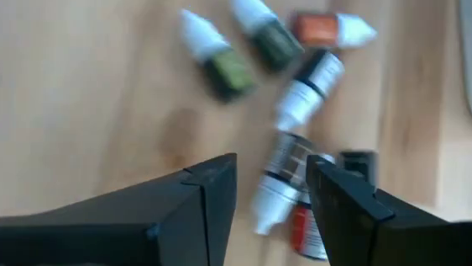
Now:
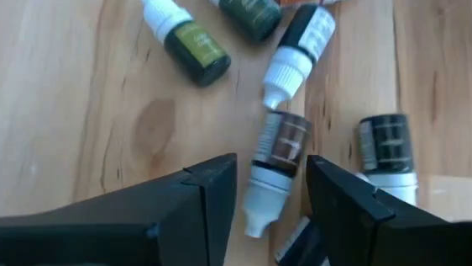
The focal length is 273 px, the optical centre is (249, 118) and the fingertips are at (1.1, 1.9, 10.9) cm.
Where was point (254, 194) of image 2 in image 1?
[265, 200]
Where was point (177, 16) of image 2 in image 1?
[218, 43]
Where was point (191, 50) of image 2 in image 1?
[225, 73]
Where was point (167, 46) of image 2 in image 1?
[204, 66]
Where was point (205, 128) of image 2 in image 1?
[222, 139]
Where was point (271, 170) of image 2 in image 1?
[281, 182]
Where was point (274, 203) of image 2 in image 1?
[280, 208]
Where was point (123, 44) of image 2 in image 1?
[156, 52]
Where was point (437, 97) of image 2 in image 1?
[408, 136]
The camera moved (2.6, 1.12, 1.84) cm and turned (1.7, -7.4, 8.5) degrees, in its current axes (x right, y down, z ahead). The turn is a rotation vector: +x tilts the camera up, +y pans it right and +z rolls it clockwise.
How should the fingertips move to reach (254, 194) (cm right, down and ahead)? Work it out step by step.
Same point in image 1: (265, 200)
Lens distortion: small
Corrected for the turn = (265, 200) rotated by (-1.7, 7.4, -8.5) degrees = (314, 205)
Shift in x = 314 - 254 = 60 px
Pixels from centre = 314 - 249 = 65 px
Depth = (focal length · move right - pixels from centre · move ahead) / shift = (273 · 2.6 - 65 · 1.84) / 60 = (709.8 - 119.6) / 60 = 590.2 / 60 = 9.8 cm
Right of the camera = (x - centre x) · depth / focal length = (254 - 249) · 9.8 / 273 = 0.2 cm
Down from the camera = (y - centre y) · depth / focal length = (194 - 118) · 9.8 / 273 = 2.7 cm
From the fingertips = (right, down, depth) - fingertips = (0.2, 2.7, 9.8) - (1.1, 1.9, 10.9) = (-0.9, 0.8, -1.1) cm
Between the fingers? yes
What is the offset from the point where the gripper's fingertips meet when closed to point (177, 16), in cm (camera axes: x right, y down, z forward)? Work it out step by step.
Same point in image 1: (218, 43)
Lens distortion: small
Corrected for the turn = (218, 43) rotated by (-1.7, 7.4, -8.5) degrees = (243, 55)
Shift in x = 243 - 177 = 66 px
Pixels from centre = 243 - 249 = -6 px
Depth = (focal length · move right - pixels from centre · move ahead) / shift = (273 · 2.6 - (-6) · 1.84) / 66 = (709.8 - (-11.04)) / 66 = 720.84 / 66 = 10.9 cm
Right of the camera = (x - centre x) · depth / focal length = (177 - 249) · 10.9 / 273 = -2.9 cm
Down from the camera = (y - centre y) · depth / focal length = (16 - 118) · 10.9 / 273 = -4.1 cm
From the fingertips = (right, down, depth) - fingertips = (-2.9, -4.1, 10.9) - (1.1, 1.9, 10.9) = (-4.0, -6.0, 0.0) cm
Between the fingers? no
